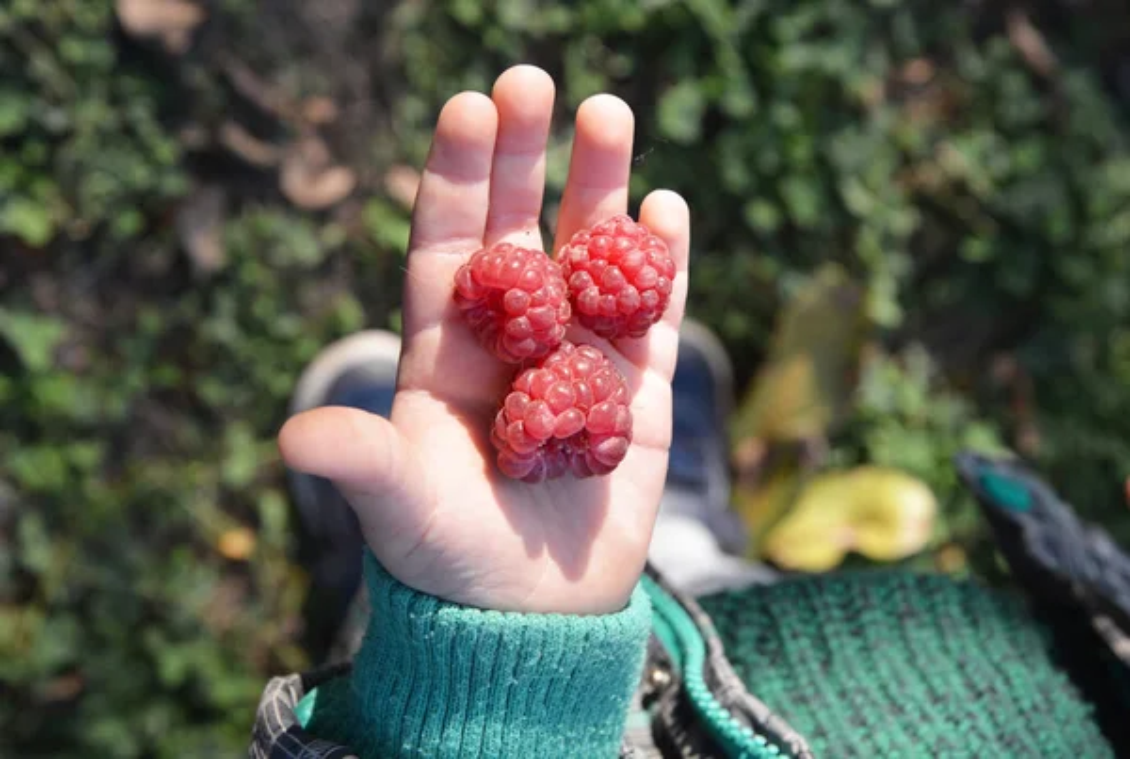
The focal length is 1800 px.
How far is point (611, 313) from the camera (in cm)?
32.6
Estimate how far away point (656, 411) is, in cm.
34.0
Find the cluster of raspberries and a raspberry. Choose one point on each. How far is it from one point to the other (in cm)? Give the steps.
Cluster of raspberries: at (554, 368), depth ≈ 31.7 cm
Raspberry: at (564, 417), depth ≈ 31.1 cm
Offset in the image plane ≈ 0.9 cm
Depth offset = 31.7 - 31.1 = 0.6 cm
Straight-line distance = √(offset in the image plane² + depth offset²) = √(0.9² + 0.6²) = 1.1 cm
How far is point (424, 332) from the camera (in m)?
0.325
